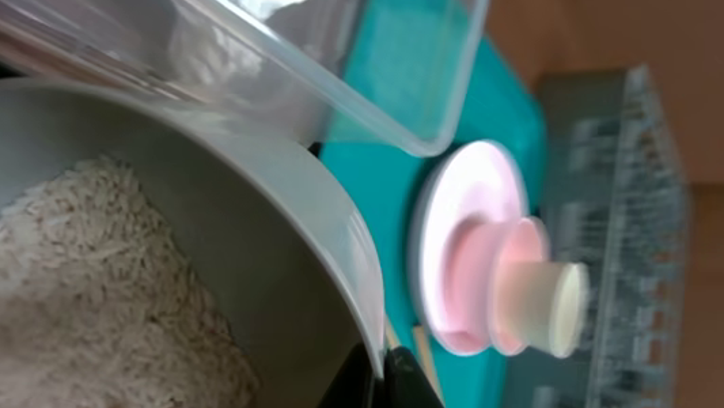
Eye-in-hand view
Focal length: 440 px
**Quick check: how far is the spot at column 534, row 377 from the spot at column 576, row 278, in cm? Roughly is fine. Don't use digits.**
Fourteen centimetres.

**Checking: how far is the spot at column 379, row 124 from my camera right now, in cm? Roughly is fine. Don't use digits.**
Sixteen centimetres.

**I'd like the distance from the camera to the spot at column 359, row 121. In cm, please. Roughly is fine. Don't use digits.**
Sixteen centimetres.

**how far away is the spot at column 576, row 278 from the camera in this shot
In cm, please. Roughly is fine. Don't use digits.**
Thirty-five centimetres.

**What's the z-distance of the spot at column 529, row 159 from the camera, in cm? Roughly is fine. Don't use digits.**
Forty-nine centimetres.

**Of the spot at column 534, row 377 and the spot at column 716, row 188, which lies nearer to the camera?**
The spot at column 534, row 377.

